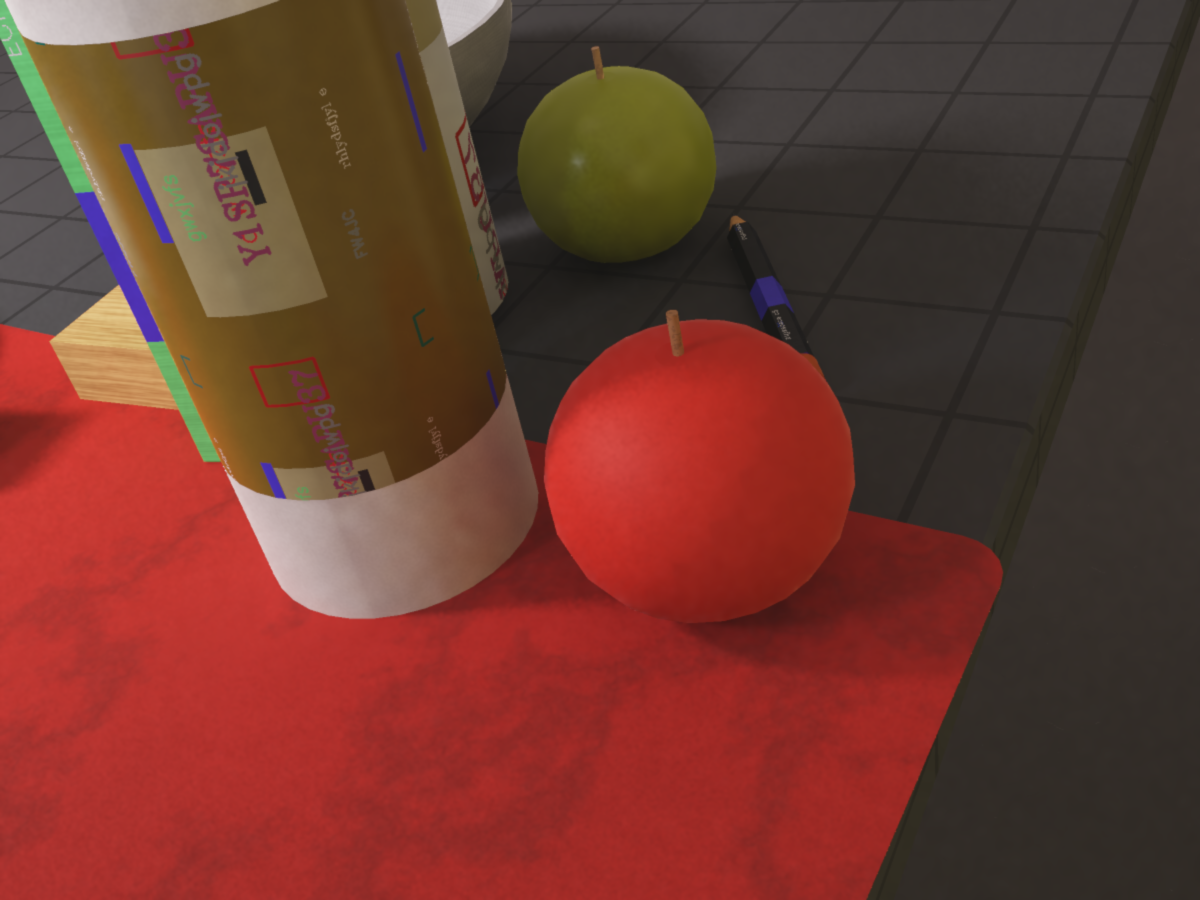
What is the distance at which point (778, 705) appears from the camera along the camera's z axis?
0.265 m

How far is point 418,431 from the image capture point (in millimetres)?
282

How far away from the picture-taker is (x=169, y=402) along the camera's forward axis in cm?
40.7

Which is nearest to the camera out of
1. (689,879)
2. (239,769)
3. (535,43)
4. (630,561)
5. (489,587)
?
(689,879)

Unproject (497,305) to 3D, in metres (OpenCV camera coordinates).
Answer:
(-0.035, -0.049, 0.411)

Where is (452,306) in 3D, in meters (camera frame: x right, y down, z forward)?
(-0.034, -0.033, 0.279)

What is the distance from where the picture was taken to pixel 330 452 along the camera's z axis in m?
0.277

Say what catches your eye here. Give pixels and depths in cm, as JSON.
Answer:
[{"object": "pencil", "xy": [766, 289], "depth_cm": 38.3}]

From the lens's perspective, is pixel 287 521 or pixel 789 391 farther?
pixel 287 521

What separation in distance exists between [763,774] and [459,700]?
0.074 m

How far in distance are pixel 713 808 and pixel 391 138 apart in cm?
15.2

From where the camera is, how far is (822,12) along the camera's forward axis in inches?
23.38

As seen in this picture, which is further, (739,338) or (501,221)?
(501,221)

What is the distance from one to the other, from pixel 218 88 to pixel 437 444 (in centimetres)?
9.5

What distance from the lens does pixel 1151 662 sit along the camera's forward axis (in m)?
1.295

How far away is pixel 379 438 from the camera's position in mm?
278

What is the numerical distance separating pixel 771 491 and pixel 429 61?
7.31 inches

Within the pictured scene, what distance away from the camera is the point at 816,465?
25.5 centimetres
